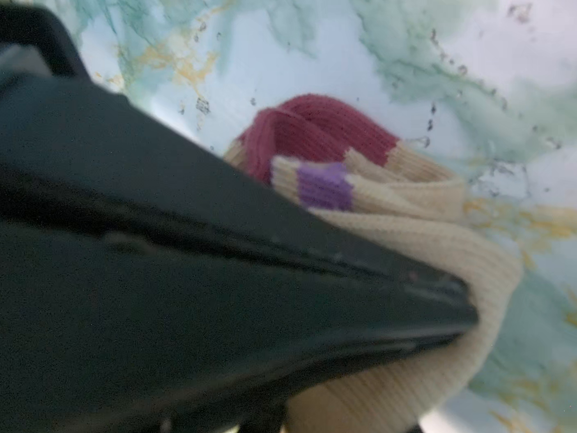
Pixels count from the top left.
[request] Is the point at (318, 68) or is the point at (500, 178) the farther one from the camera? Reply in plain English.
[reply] The point at (318, 68) is deeper.
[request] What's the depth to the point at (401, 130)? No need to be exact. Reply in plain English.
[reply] The depth is 8 cm.
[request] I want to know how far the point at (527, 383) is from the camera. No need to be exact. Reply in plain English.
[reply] 7 cm, roughly.
